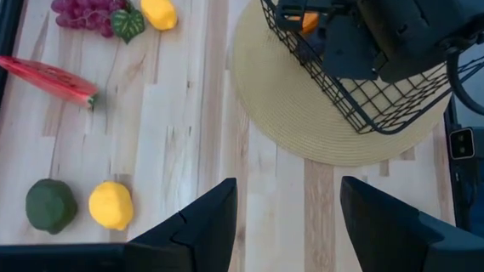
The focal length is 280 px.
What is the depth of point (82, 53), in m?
0.465
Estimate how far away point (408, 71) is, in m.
0.220
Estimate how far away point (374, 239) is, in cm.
8.0
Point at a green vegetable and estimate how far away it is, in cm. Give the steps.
Position in the image: (50, 202)
Edges: (31, 187), (68, 224)
Apparent span = sqrt((68 - 31)^2 + (224 - 187)^2) = 52 px
Actual span ≈ 7.0 cm
Distance from the camera = focal length * actual span / apparent span = 280 * 7.0 / 52 = 37.7 cm
